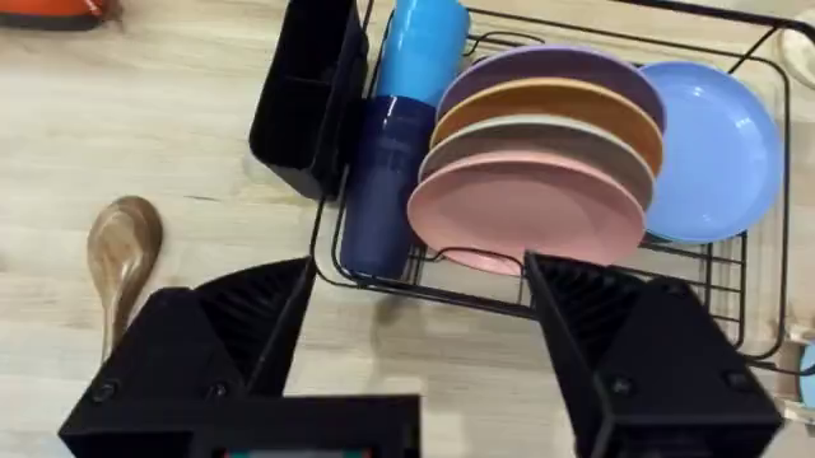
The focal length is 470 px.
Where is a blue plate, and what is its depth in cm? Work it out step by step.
Pixel: (722, 166)
Endpoints: (711, 67), (716, 240)
Size in the image = sqrt((716 - 711)**2 + (240 - 67)**2) = 173 px
Physical size ~ 16.7 cm
Distance from the camera = focal length * physical size / size in the image = 470 * 16.7 / 173 = 45.4 cm
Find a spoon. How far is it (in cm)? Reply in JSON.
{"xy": [125, 230], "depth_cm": 43.8}
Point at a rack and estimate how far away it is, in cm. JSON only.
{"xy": [722, 255], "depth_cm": 44.9}
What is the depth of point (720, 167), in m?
0.445
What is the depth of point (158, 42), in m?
0.504
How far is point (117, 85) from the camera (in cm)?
49.2
